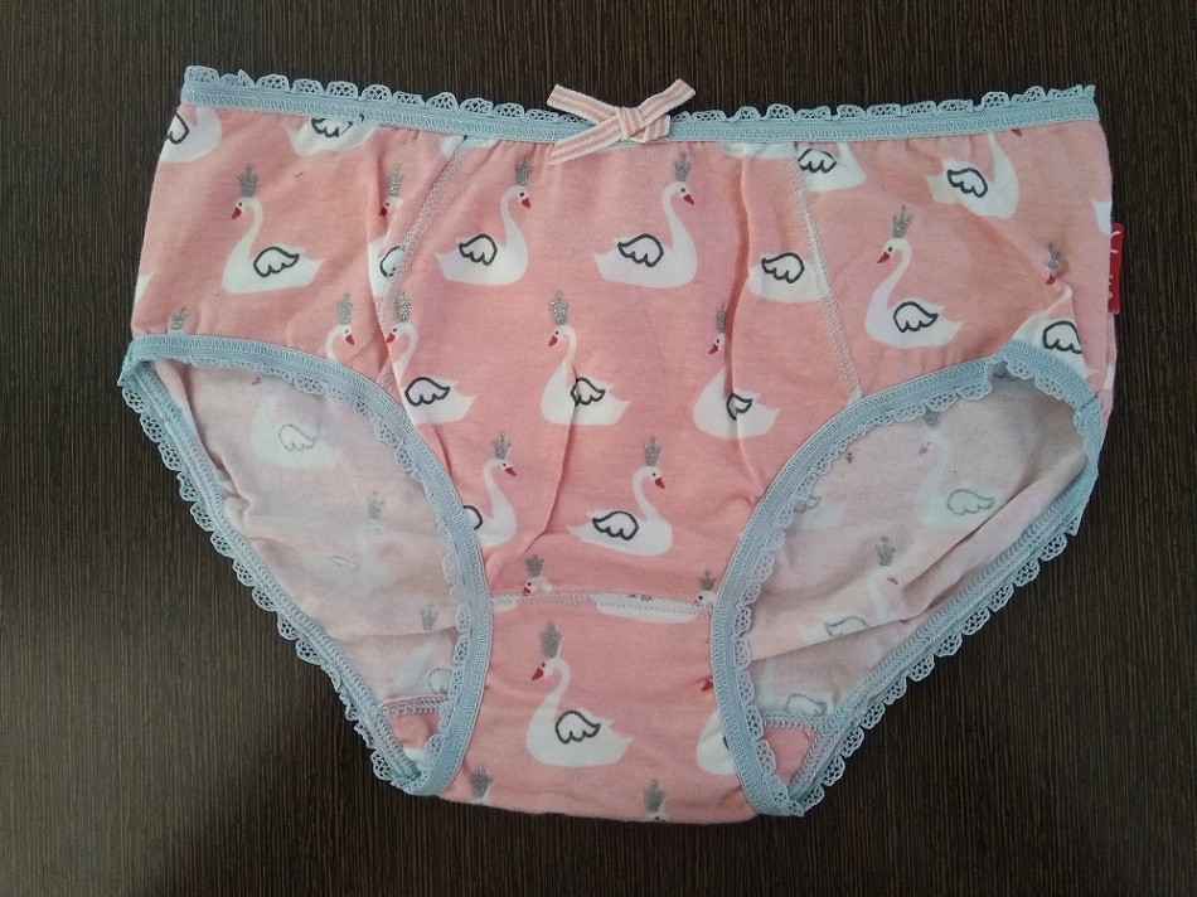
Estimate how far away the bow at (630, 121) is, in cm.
30.2
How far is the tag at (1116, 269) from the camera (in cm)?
30.6
